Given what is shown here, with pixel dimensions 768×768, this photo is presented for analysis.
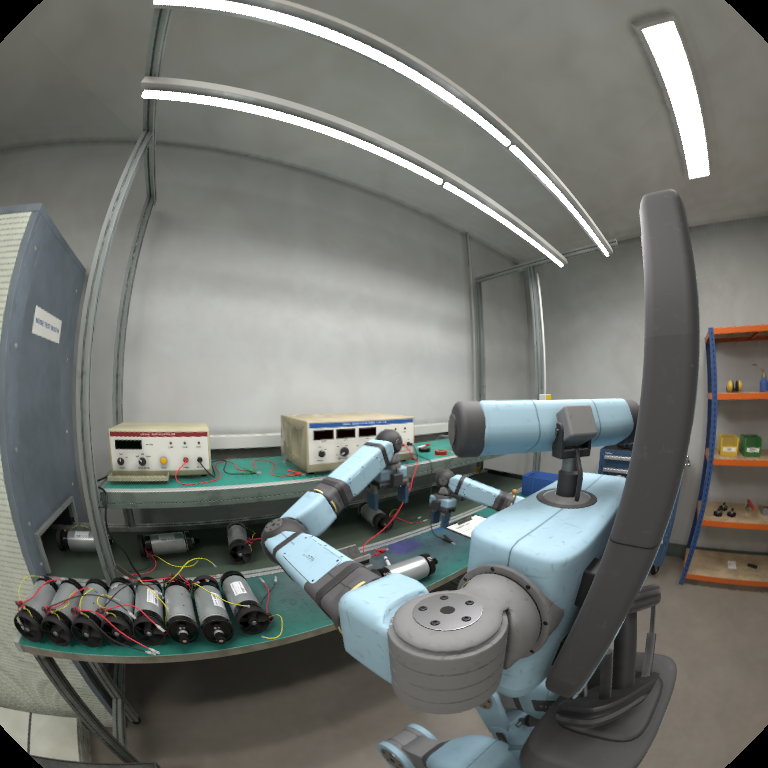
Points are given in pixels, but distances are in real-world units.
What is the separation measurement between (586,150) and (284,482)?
7.292 feet

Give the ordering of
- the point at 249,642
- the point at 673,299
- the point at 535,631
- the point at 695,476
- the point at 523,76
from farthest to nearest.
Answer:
the point at 695,476 > the point at 523,76 > the point at 249,642 > the point at 535,631 > the point at 673,299

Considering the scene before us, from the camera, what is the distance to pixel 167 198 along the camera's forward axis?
110.9 cm

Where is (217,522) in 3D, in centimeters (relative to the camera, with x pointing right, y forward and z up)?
(-73.8, 114.1, -61.4)

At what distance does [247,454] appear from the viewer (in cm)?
138.4

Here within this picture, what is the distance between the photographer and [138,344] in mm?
1086

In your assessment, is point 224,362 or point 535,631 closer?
point 535,631

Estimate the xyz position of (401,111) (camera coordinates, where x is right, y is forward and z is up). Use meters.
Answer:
(0.086, 1.100, 1.333)

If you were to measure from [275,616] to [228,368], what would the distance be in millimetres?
1094

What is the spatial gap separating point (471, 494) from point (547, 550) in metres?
0.817

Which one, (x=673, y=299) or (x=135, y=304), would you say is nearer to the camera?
(x=673, y=299)

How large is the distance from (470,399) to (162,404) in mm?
2044

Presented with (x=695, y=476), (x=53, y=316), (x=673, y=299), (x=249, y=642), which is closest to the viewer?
(x=673, y=299)

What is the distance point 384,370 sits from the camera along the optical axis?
1.866 metres

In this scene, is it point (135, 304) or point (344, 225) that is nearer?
point (135, 304)

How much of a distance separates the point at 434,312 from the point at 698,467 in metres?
2.498

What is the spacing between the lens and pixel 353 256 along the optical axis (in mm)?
1753

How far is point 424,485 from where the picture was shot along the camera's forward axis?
80.22 inches

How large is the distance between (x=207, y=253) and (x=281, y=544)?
4.610 ft

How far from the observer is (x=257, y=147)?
4.212 ft

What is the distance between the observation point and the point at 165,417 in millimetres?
1160

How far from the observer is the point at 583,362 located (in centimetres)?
241.6

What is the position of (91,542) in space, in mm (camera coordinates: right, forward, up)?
(-1041, 641, -564)
